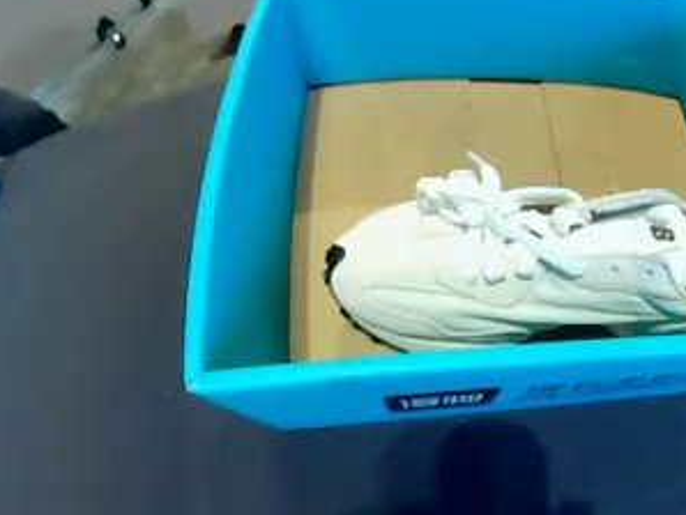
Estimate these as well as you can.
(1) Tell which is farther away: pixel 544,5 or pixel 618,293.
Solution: pixel 544,5
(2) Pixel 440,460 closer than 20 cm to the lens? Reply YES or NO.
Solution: NO
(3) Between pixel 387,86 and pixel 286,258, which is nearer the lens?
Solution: pixel 286,258
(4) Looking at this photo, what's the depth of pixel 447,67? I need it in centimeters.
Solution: 40.5 cm
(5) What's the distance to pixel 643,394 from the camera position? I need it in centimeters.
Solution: 26.6 cm
